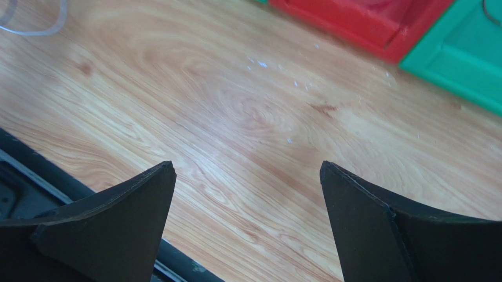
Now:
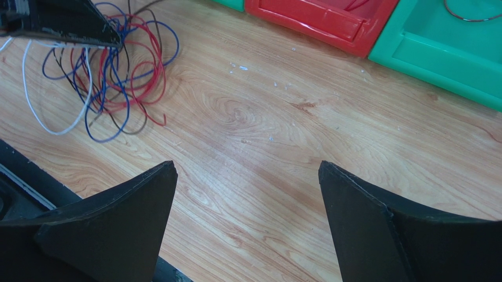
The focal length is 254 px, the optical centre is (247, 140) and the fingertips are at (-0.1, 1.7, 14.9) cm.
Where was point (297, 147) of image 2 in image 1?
[316, 150]
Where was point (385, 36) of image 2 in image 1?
[422, 46]
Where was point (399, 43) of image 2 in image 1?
[436, 56]
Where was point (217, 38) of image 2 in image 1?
[234, 28]
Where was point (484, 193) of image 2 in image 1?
[492, 201]
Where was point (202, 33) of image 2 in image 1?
[216, 21]
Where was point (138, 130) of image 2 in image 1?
[151, 126]
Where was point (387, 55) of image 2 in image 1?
[420, 65]
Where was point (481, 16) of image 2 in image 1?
out of view
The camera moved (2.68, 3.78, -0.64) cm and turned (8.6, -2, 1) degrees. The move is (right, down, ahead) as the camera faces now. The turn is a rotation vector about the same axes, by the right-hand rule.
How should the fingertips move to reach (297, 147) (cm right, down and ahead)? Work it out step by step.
Same point in image 1: (316, 150)
Lens distortion: small
Without the rotation = (316, 150) rotated by (-8.6, 2, -1) degrees = (327, 188)
Parallax in y = 188 - 147 = 41 px
Pixels from centre = 188 - 140 = 48 px
Depth = (focal length · move down - pixels from centre · move ahead) / parallax = (254 · 3.78 - 48 · (-0.64)) / 41 = (960.12 - (-30.72)) / 41 = 990.84 / 41 = 24.2 cm
Right of the camera = (x - centre x) · depth / focal length = (297 - 247) · 24.2 / 254 = 4.8 cm
Down from the camera = (y - centre y) · depth / focal length = (147 - 140) · 24.2 / 254 = 0.7 cm
From the fingertips = (right, down, depth) - fingertips = (4.8, 0.7, 24.2) - (-0.1, 1.7, 14.9) = (4.9, -1.0, 9.3) cm
Between the fingers? no
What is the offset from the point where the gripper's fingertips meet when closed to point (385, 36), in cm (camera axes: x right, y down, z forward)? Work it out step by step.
Same point in image 1: (422, 46)
Lens distortion: small
Without the rotation = (422, 46) rotated by (-8.6, 2, -1) degrees = (426, 83)
Parallax in y = 83 - 36 = 47 px
Pixels from centre = 83 - 140 = -57 px
Depth = (focal length · move down - pixels from centre · move ahead) / parallax = (254 · 3.78 - (-57) · (-0.64)) / 47 = (960.12 - 36.48) / 47 = 923.64 / 47 = 19.7 cm
Right of the camera ≈ 10.8 cm
Down from the camera ≈ -8.2 cm
From the fingertips = (right, down, depth) - fingertips = (10.8, -8.2, 19.7) - (-0.1, 1.7, 14.9) = (10.9, -9.9, 4.8) cm
Between the fingers? no
